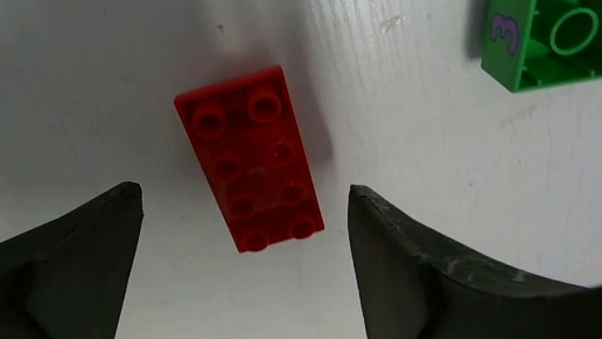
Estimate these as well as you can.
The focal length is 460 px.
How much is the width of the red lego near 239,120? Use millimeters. About 30 mm, judging by the image.
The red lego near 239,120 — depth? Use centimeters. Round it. Estimated at 13 cm.
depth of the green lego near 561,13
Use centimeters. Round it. Roughly 12 cm.
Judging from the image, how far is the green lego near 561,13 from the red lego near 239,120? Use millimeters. Estimated: 92 mm.
